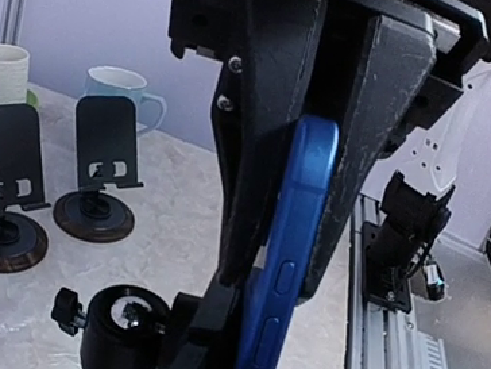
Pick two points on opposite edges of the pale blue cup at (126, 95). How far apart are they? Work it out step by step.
Real span ≈ 12.2 cm
Opposite edges: (91, 69), (161, 121)
Apparent span = √((161 − 91)² + (121 − 69)²) = 87 px
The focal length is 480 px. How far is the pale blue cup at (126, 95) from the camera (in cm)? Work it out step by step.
Depth = focal length × real span / apparent span = 480 × 12.2 / 87 = 67.3 cm
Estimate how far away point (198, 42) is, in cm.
14.7
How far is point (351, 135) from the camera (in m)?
0.108
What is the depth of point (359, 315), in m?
0.530
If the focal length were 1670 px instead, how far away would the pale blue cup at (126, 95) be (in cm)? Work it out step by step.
Depth = focal length × real span / apparent span = 1670 × 12.2 / 87 = 234.2 cm
